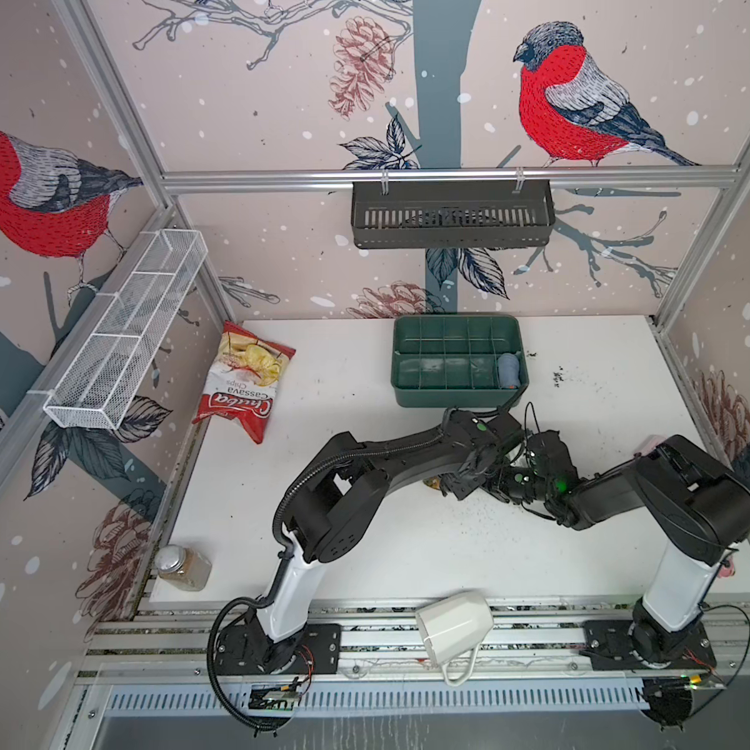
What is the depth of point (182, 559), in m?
0.741
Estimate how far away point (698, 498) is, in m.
0.513
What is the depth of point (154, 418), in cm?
94.5
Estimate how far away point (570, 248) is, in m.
1.106
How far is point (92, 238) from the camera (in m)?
0.786
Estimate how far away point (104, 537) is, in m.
0.798
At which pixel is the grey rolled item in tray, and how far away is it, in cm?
(508, 366), 104.0 cm
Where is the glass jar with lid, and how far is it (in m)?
(188, 570), 0.762 m
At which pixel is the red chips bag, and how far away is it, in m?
(247, 367), 1.052 m
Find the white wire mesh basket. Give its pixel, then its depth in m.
(94, 388), 0.706 m
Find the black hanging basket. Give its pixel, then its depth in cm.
(384, 217), 94.7 cm
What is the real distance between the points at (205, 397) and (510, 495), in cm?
65.8
